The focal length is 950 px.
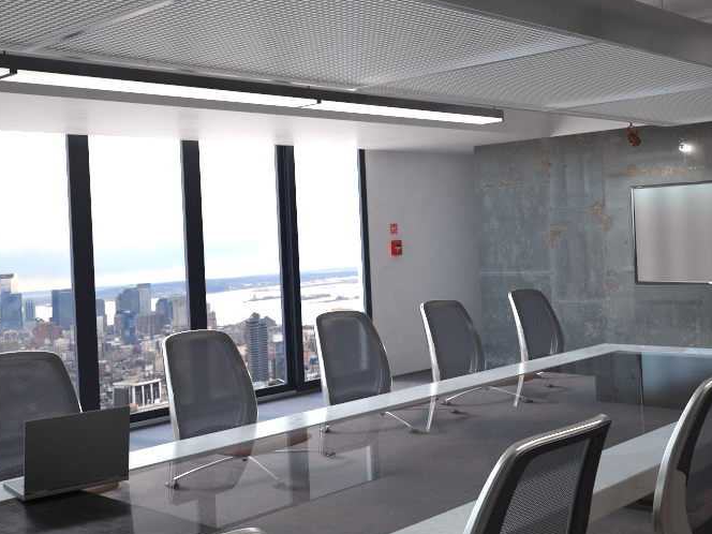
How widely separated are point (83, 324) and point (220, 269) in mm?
1518

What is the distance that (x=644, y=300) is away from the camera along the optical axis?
917 centimetres

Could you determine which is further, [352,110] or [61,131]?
[61,131]

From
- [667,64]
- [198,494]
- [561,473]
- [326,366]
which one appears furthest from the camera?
[326,366]

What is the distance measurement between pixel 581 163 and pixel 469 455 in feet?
21.2

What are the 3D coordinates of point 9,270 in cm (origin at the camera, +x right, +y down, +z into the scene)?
(-277, 3, 772)

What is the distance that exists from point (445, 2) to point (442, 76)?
1490 mm

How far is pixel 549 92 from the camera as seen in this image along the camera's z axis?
16.4 feet

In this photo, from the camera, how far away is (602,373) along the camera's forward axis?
5408 millimetres

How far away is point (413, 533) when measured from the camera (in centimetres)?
271

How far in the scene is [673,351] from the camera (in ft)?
20.2

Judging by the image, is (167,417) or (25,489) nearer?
(25,489)

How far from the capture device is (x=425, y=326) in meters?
5.89

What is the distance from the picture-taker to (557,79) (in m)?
4.58

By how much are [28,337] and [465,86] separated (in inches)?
186

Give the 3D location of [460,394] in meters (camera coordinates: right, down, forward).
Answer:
(0.55, 0.66, 4.98)

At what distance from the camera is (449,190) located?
38.0 feet

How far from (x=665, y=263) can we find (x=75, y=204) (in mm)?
5352

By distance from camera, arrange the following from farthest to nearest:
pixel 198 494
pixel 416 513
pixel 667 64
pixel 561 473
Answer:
pixel 667 64 → pixel 198 494 → pixel 416 513 → pixel 561 473

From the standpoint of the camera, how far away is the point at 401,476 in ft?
11.0

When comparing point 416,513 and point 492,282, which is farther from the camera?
point 492,282

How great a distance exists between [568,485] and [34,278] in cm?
639

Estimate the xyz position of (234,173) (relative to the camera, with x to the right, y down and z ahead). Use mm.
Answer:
(-1188, -920, 9333)
